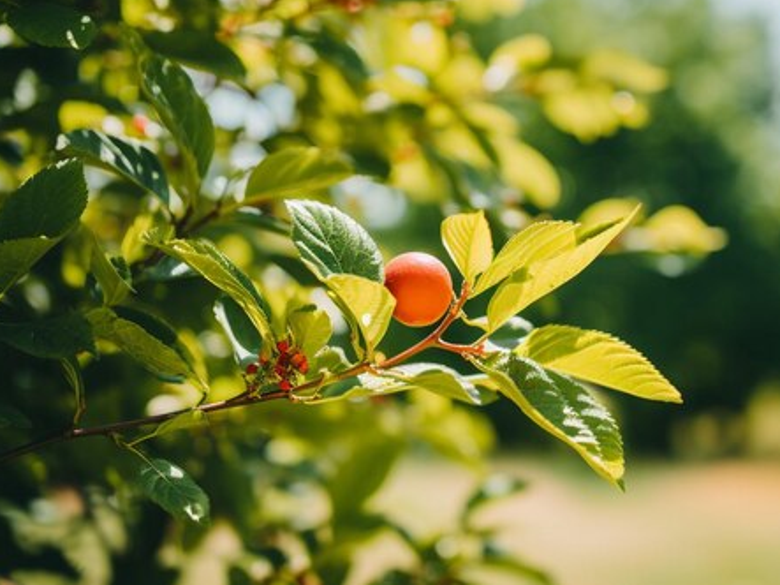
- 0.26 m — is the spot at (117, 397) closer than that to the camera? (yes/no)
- no
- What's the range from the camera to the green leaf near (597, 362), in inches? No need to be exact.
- 15 in
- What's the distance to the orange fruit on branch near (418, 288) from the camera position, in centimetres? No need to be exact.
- 40 cm
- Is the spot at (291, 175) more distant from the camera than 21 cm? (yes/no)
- yes
